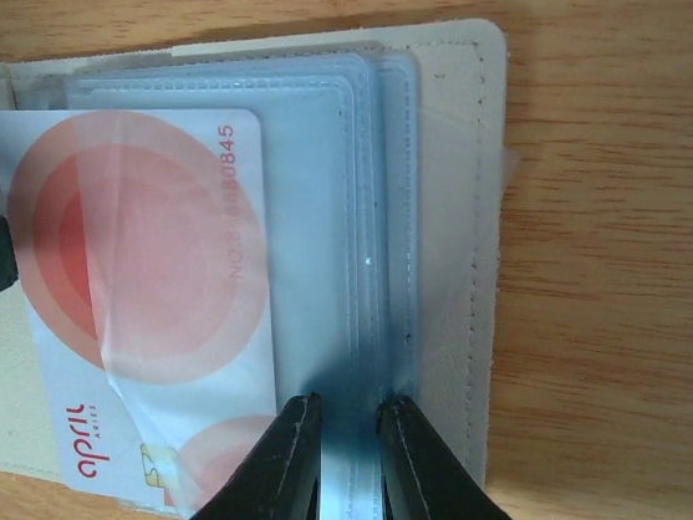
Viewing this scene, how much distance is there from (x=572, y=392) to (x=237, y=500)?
0.204ft

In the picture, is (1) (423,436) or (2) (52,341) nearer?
(1) (423,436)

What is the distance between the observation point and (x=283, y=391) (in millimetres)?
94

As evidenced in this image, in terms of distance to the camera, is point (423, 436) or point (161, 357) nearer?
point (423, 436)

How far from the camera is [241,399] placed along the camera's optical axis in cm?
9.6

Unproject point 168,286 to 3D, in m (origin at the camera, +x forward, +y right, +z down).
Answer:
(0.092, -0.033, 0.005)

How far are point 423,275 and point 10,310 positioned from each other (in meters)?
0.101

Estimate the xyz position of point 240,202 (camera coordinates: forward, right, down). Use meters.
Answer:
(0.085, -0.018, -0.010)

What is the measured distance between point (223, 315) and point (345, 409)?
0.029 meters

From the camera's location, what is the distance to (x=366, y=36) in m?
0.081

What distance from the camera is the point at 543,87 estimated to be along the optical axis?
0.077 metres

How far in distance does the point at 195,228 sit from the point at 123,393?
42 millimetres

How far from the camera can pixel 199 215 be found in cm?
8.7

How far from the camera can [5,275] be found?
109mm

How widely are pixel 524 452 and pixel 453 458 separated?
0.034m

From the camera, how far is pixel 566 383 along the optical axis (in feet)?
0.291

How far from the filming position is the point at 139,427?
0.342 ft

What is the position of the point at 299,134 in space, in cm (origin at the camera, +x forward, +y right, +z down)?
(8.0, -0.8, -2.1)

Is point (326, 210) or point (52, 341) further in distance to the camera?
point (52, 341)

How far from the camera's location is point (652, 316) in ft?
0.268

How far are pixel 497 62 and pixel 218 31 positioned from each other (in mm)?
51
